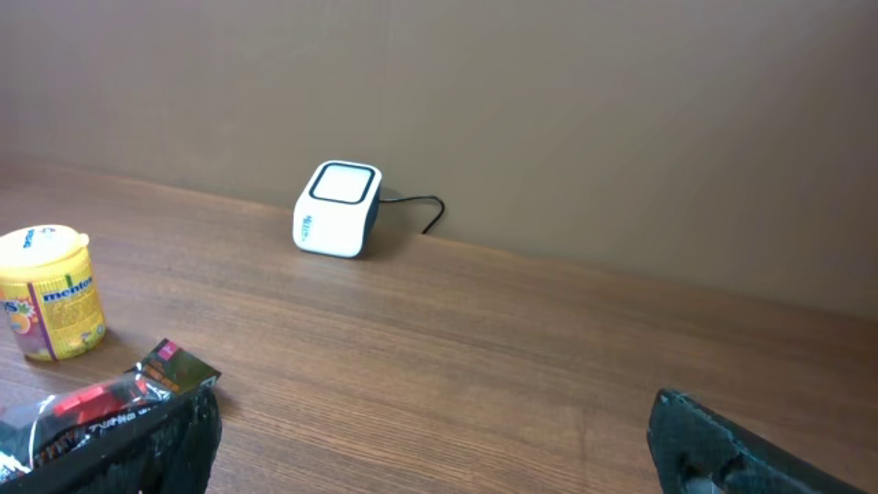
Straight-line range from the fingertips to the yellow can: 35 cm.
